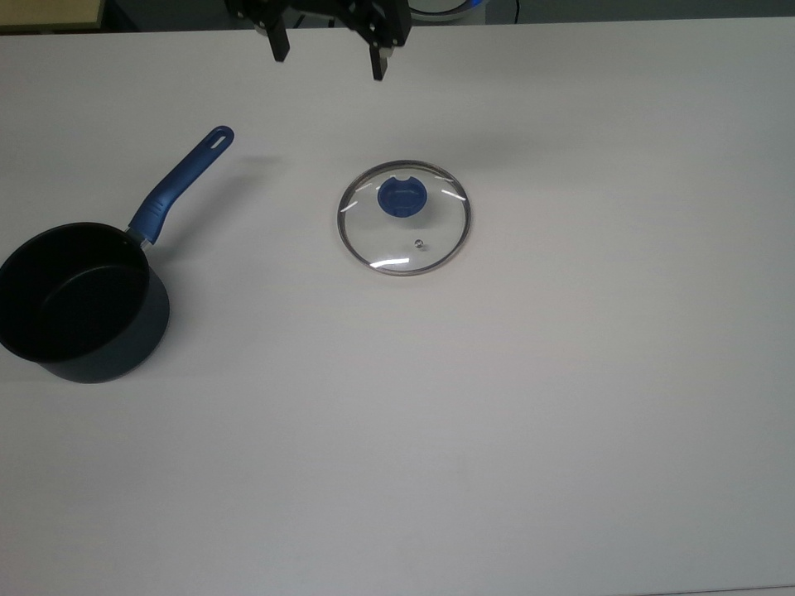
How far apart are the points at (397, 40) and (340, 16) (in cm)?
4.9
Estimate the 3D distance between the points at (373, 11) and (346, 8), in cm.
3.2
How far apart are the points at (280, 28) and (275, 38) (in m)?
0.01
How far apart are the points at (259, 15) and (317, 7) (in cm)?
5.7
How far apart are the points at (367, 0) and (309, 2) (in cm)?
4.8
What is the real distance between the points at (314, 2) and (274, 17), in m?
0.04
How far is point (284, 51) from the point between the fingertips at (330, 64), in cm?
4.3
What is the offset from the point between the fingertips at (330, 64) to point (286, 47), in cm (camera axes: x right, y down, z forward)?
-4.1, -1.5, 0.0
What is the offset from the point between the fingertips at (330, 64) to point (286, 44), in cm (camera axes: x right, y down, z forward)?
-4.0, -1.7, -0.2
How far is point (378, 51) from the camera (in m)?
0.64
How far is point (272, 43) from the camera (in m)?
0.65
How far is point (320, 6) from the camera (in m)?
0.60
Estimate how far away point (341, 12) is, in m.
0.60
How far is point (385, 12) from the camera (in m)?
0.59
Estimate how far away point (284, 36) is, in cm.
66.4
